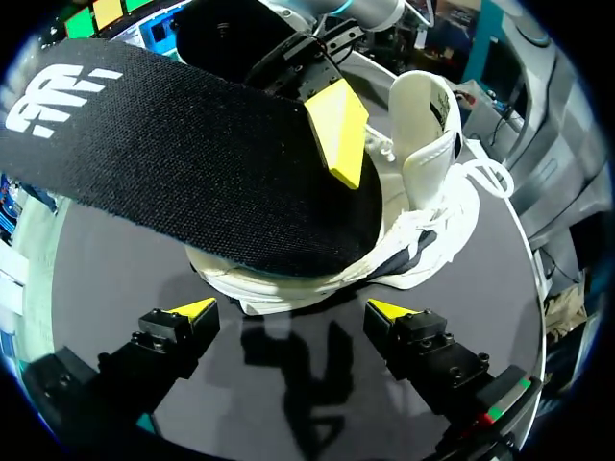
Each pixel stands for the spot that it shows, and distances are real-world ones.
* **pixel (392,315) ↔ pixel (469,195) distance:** 16.6 cm
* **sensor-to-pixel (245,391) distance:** 14.1 cm
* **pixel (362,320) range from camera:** 17.1 cm
